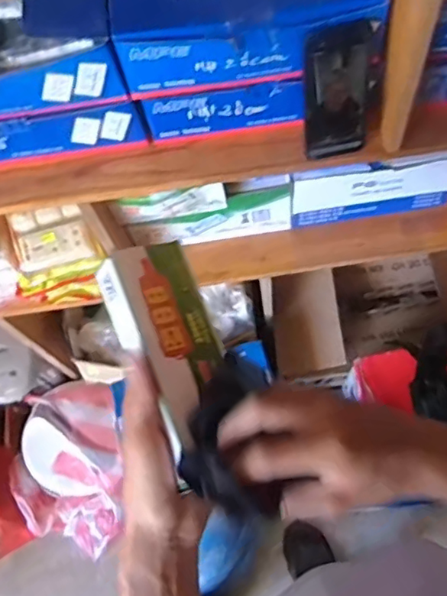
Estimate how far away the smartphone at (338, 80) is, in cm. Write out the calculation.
Edges: (340, 23), (334, 155)
True size parallel to the image plane ≈ 15.0 cm
Size in the image = √((340 − 334)² + (155 − 23)²) = 132 px
Focal length ≈ 560 px
Depth = focal length × true size ÷ size in the image = 560 × 15.0 ÷ 132 = 63.6 cm
